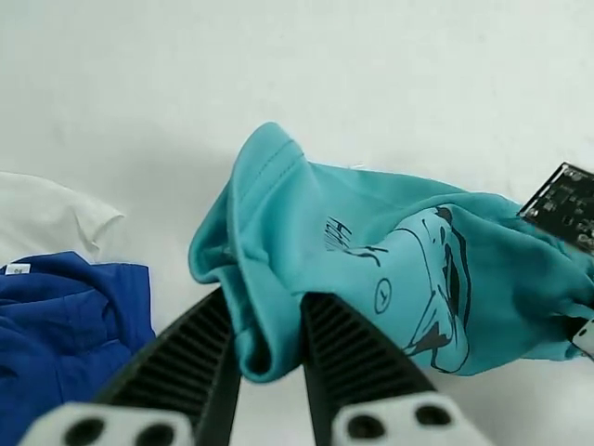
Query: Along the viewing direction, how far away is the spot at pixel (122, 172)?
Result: Approx. 0.350m.
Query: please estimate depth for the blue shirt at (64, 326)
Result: Approx. 0.273m.
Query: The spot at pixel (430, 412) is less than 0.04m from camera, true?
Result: Nope.
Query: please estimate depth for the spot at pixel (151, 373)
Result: Approx. 0.088m.
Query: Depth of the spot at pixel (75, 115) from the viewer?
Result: Approx. 0.364m.
